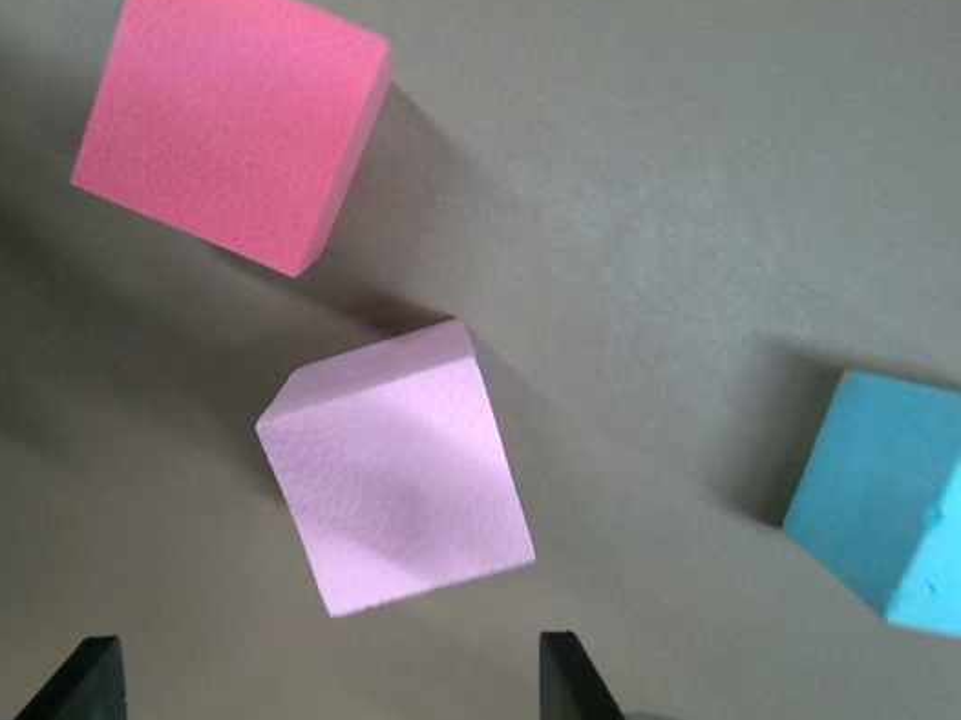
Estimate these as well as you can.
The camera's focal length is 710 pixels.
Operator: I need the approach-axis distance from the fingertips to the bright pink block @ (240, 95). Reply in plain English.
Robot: Measured along the approach axis, the fingertips are short of the bright pink block @ (240, 95) by 1.2 cm.
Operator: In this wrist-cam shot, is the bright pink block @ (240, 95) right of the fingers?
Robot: No
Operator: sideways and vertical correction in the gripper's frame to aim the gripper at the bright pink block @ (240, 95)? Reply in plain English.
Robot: To line the gripper up with the bright pink block @ (240, 95) in its own frame, it should move 2.1 cm left and 12.6 cm up.
